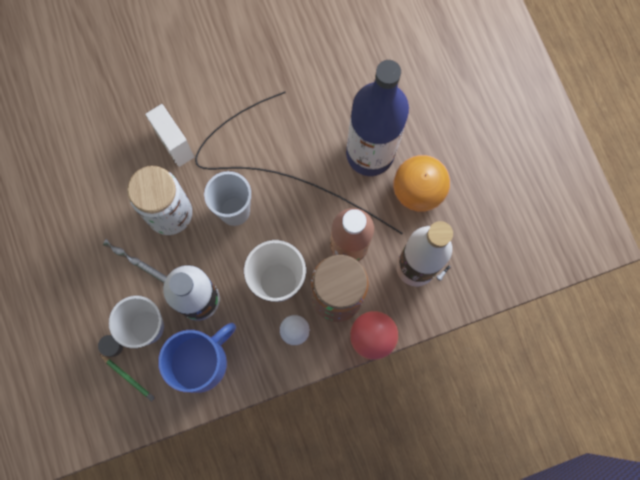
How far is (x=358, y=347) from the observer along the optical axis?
1.089 meters

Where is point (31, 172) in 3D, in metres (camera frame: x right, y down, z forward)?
(-0.445, -0.104, 1.192)

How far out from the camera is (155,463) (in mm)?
1774

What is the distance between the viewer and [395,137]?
104.2 centimetres

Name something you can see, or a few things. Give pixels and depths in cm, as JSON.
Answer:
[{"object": "bottle", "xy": [425, 254], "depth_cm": 99.5}]

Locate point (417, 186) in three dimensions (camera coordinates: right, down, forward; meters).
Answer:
(0.141, -0.077, 1.115)

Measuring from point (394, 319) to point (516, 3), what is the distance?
1.822 feet

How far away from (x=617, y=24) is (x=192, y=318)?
147.3 cm

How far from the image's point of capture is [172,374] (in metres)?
1.117

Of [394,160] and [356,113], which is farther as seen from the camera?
[394,160]

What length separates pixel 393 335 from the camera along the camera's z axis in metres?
1.087

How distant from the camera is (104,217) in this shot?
117.8 cm

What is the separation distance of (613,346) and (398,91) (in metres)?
1.133

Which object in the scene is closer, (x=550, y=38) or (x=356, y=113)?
(x=356, y=113)

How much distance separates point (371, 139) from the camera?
103.3 cm

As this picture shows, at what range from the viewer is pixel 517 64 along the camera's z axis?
1.236 meters

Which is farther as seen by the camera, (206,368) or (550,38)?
(550,38)

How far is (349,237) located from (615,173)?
1139 millimetres
